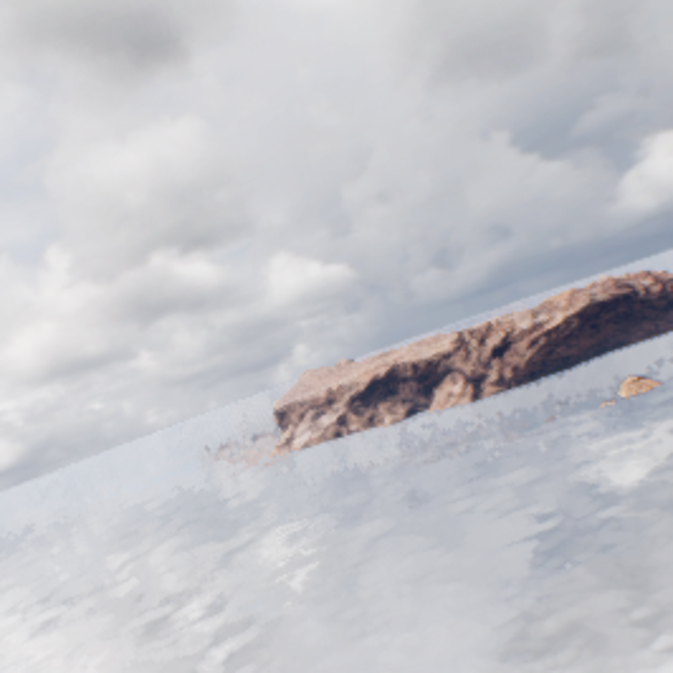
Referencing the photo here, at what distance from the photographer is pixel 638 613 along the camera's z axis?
202 feet

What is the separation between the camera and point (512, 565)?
78941 mm

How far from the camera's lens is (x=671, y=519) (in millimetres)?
78216

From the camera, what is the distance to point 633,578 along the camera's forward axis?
6809 cm

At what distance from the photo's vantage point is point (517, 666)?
58639 millimetres

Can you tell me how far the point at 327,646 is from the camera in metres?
72.6

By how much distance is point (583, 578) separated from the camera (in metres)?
71.0
